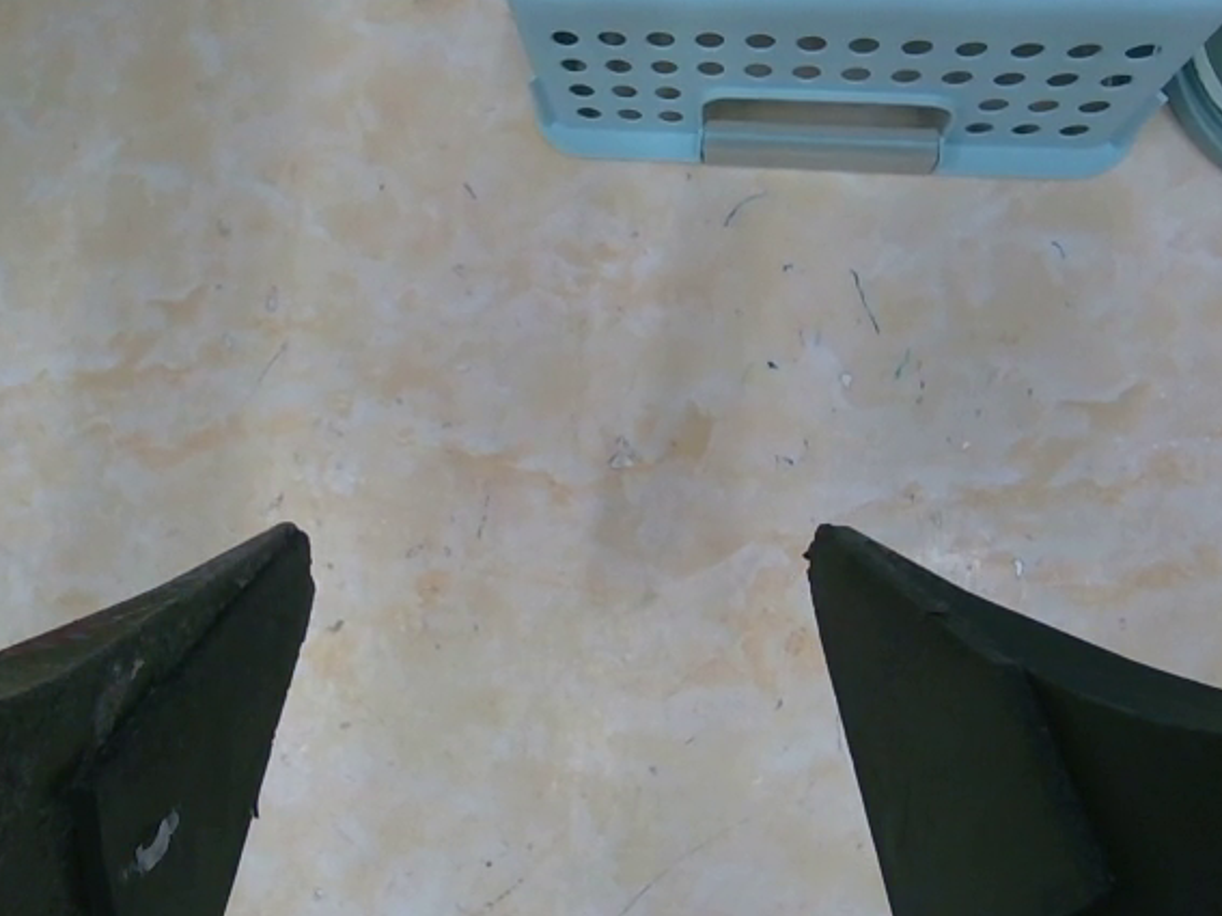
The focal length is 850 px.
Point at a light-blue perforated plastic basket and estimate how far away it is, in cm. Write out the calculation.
Pixel: (876, 37)
Opposite edges: (522, 39), (1203, 39)
Apparent size = 1203 - 522 = 681 px
True size ≈ 18.7 cm
Depth = focal length * true size / apparent size = 850 * 18.7 / 681 = 23.3 cm
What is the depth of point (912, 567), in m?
0.121
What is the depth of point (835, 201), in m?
0.300
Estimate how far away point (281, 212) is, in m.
0.339
